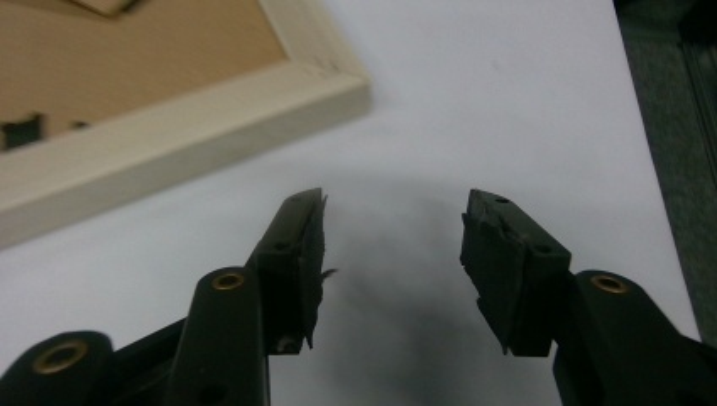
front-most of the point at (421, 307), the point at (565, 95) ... the point at (421, 307)
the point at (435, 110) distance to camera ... 0.153 m
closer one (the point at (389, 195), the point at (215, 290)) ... the point at (215, 290)
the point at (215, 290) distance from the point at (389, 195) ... 0.080 m
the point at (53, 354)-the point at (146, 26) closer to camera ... the point at (53, 354)
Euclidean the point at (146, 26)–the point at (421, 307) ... 0.181 m
